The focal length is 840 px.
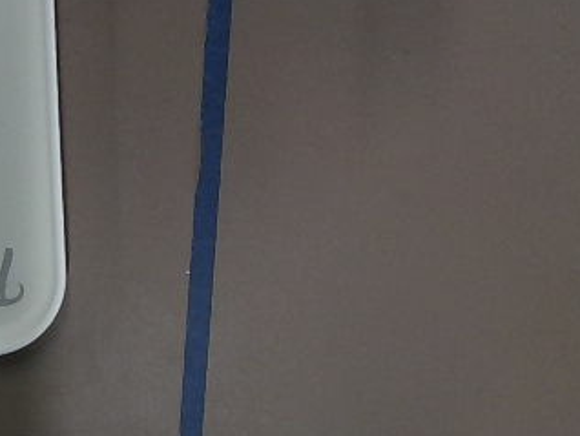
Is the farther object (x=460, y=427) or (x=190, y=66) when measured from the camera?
(x=460, y=427)

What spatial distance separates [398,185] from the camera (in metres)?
0.368

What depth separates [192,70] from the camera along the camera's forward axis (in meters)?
0.349

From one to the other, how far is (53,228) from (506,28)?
0.683 feet

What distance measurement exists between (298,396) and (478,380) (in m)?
0.080

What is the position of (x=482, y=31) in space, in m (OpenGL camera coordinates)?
(0.080, 0.078, -0.363)

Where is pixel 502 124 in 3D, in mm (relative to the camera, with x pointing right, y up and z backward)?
(90, 40, -370)

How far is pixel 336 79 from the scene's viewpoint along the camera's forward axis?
35.8 centimetres

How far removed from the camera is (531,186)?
0.376 metres

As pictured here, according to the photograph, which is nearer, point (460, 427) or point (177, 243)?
point (177, 243)

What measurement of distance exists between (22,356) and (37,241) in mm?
51

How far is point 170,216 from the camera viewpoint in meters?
0.356

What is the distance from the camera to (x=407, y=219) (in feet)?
1.218

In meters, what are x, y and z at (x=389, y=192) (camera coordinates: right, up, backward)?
(0.042, 0.011, -0.368)

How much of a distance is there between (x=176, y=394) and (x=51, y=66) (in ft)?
0.496

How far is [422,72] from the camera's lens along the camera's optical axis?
14.26 inches

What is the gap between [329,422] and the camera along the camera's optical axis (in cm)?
38.0

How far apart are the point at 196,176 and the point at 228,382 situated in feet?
0.302

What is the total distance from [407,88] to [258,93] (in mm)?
63

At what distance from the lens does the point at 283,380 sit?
37.5cm

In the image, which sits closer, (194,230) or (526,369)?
(194,230)
